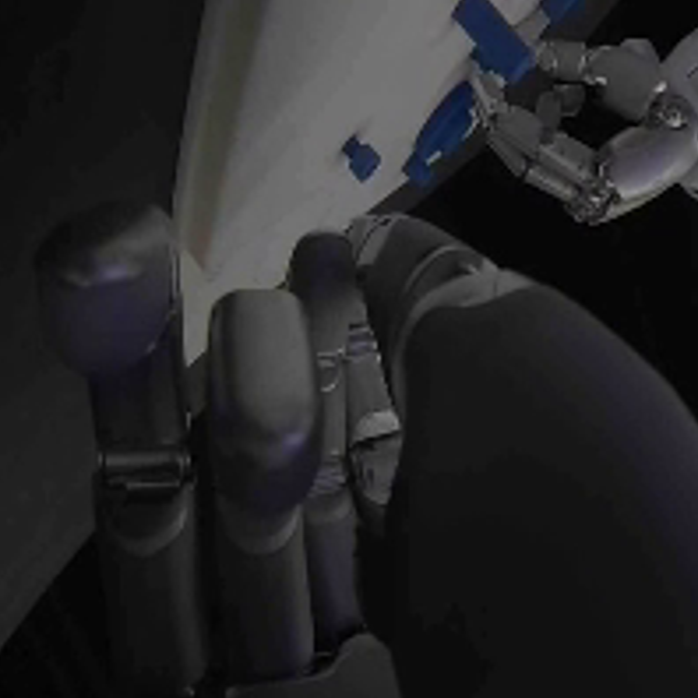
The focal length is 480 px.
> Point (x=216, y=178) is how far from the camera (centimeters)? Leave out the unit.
14.0
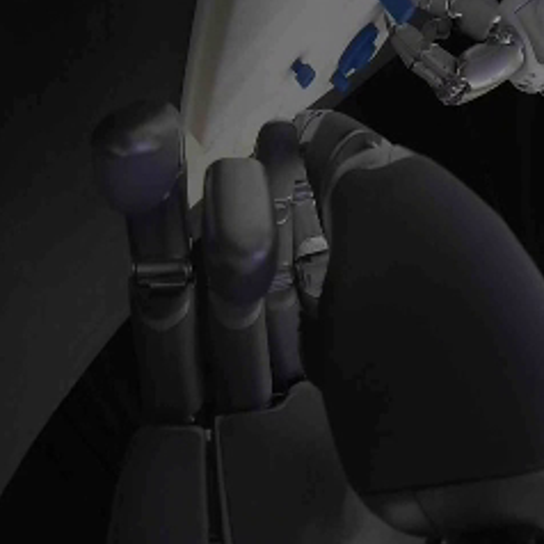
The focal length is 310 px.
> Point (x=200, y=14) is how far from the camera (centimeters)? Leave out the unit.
10.9
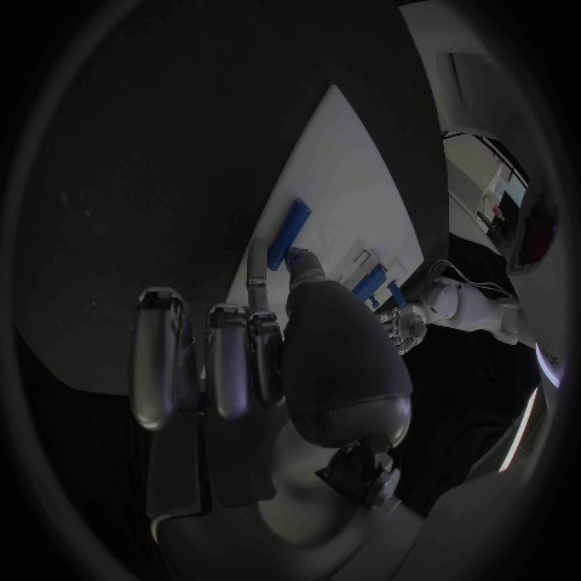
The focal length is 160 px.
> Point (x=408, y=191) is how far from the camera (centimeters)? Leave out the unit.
14.0
